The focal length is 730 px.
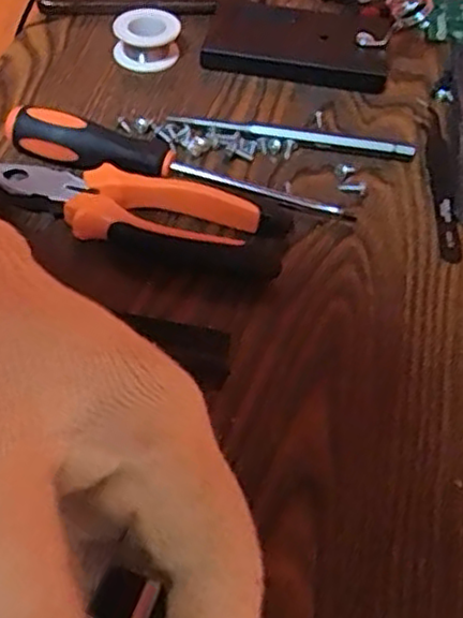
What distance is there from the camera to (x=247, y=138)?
0.411m

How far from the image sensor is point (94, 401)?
19.3cm

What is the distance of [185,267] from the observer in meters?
0.353

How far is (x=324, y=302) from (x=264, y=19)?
24.1 centimetres

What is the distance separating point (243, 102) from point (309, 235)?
4.97 inches

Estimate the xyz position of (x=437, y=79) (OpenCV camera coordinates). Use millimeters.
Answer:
(125, -142, 458)

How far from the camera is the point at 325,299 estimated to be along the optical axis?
0.351 m

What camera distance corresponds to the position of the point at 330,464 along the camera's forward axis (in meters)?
0.301

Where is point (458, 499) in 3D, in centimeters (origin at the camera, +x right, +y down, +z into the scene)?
(8.2, 6.9, 29.5)

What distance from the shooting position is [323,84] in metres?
0.455

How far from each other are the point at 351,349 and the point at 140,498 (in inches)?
6.52

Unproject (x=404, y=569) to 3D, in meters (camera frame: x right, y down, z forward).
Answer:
(0.058, 0.089, 0.279)

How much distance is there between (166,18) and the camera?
460mm

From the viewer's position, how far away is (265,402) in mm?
315

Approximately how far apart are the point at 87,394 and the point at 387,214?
239 millimetres

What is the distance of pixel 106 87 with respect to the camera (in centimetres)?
45.2
